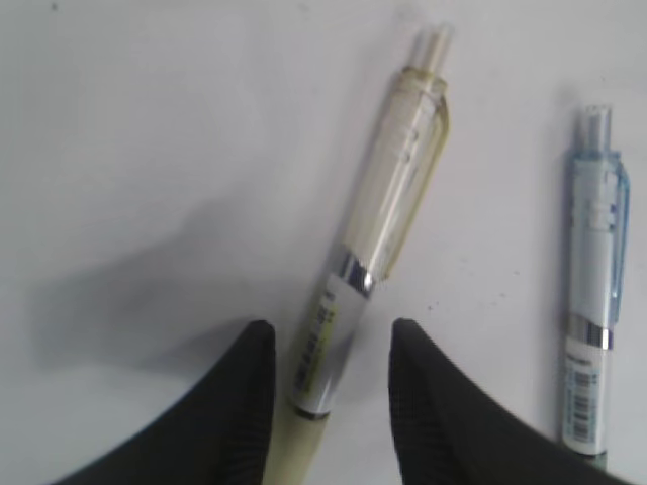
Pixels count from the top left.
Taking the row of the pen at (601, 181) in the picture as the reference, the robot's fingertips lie below it.
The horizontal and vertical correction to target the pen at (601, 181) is 6.5 centimetres right and 3.9 centimetres up.
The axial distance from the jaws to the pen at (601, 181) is 1.7 centimetres.
